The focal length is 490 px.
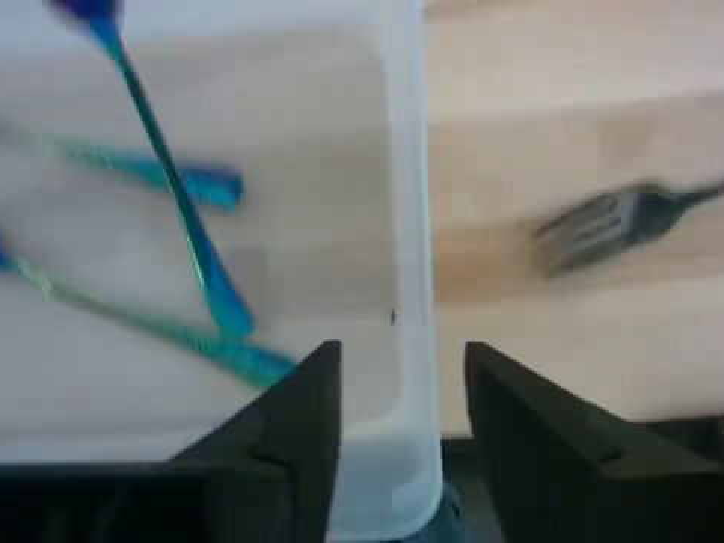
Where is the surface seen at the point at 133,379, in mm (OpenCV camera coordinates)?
(-107, 50, 227)

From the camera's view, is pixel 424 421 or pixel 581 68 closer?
pixel 581 68

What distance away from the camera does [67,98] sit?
0.205m

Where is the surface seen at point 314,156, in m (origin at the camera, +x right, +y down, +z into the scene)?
(-0.020, -0.049, 0.206)

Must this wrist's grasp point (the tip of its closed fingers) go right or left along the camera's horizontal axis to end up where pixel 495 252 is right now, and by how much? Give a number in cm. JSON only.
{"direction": "right", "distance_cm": 4.8}

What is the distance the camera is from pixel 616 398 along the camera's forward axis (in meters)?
0.221

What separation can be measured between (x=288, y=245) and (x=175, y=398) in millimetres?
92

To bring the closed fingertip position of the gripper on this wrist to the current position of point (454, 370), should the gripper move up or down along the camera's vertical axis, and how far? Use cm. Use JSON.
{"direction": "down", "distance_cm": 2.5}

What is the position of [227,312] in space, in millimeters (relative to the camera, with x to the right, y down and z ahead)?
(-61, 19, 220)

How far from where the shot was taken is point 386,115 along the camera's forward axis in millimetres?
203

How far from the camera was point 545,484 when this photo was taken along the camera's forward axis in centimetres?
6.9

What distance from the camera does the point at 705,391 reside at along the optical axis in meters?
0.219

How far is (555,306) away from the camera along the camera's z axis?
0.704ft

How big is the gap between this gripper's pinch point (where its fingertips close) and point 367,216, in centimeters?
11.0

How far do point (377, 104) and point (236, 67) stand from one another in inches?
2.38

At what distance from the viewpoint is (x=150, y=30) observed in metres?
0.199

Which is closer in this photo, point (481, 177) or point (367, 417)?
point (481, 177)

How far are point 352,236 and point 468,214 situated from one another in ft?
0.165

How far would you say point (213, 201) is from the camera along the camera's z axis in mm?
211

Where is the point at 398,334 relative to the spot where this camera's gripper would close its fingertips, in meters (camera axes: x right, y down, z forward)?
(0.007, 0.008, 0.109)

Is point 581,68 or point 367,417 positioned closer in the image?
point 581,68

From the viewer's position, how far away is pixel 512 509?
0.263 ft

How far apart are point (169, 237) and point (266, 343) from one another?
63 mm

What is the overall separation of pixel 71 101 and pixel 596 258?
234mm

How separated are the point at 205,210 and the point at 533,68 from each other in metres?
0.148
